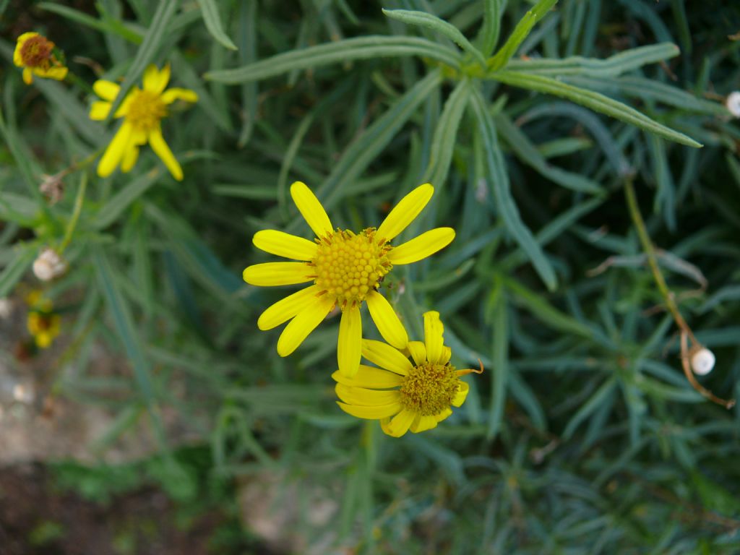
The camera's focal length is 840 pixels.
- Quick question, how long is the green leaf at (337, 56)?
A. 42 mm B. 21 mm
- A. 42 mm
